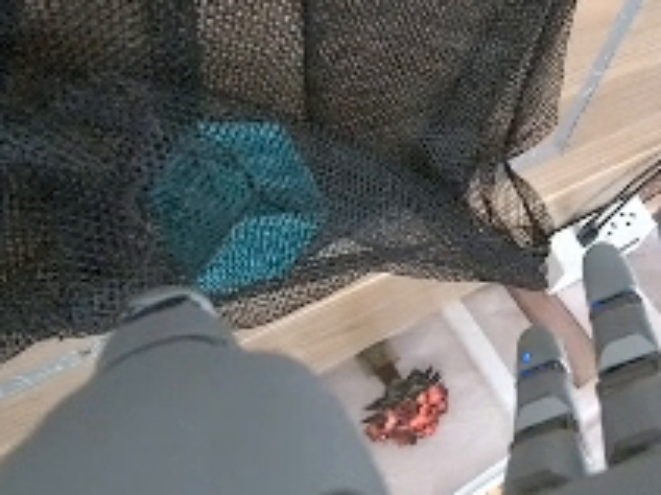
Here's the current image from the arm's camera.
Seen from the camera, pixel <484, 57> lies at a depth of thirty-nine centimetres.
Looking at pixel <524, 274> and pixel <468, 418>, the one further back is pixel <468, 418>.
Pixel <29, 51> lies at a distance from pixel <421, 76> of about nineteen centimetres.
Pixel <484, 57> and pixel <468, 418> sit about forty-four centimetres from each other.
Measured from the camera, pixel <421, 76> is thirty-eight centimetres away.
